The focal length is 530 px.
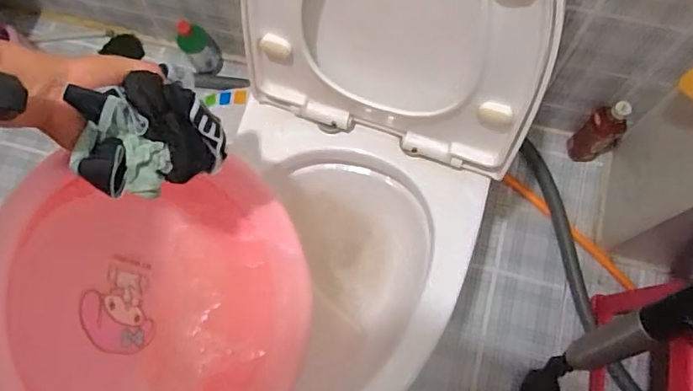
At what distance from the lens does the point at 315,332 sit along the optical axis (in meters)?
0.774

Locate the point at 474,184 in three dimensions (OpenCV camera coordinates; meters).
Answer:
(0.187, -0.015, 0.777)

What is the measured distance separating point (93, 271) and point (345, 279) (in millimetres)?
395

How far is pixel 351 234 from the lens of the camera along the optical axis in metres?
0.903

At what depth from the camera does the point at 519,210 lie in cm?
115.9

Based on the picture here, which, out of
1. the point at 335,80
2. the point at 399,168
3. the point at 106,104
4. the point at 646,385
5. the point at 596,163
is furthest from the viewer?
the point at 596,163

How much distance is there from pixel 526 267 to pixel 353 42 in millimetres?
690

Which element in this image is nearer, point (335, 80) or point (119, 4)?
point (335, 80)

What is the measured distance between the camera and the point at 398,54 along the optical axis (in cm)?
64.8

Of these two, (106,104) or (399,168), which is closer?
(106,104)

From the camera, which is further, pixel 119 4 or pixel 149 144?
pixel 119 4

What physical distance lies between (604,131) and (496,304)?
0.408m

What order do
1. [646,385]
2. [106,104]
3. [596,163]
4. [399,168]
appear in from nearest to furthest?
[106,104] → [399,168] → [646,385] → [596,163]

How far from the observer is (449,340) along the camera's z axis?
1053 mm

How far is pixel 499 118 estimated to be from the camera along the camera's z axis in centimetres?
64.8

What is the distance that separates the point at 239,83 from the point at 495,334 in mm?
812

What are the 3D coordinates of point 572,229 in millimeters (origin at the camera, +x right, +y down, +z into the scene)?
(480, 72, 1133)

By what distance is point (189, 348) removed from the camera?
649 millimetres

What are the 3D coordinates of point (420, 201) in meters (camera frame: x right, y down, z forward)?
(0.110, 0.009, 0.794)

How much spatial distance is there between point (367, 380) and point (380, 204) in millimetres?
298

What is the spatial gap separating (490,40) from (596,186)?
2.340 feet

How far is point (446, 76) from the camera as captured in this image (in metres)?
0.642

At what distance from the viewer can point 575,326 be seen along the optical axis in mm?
1084
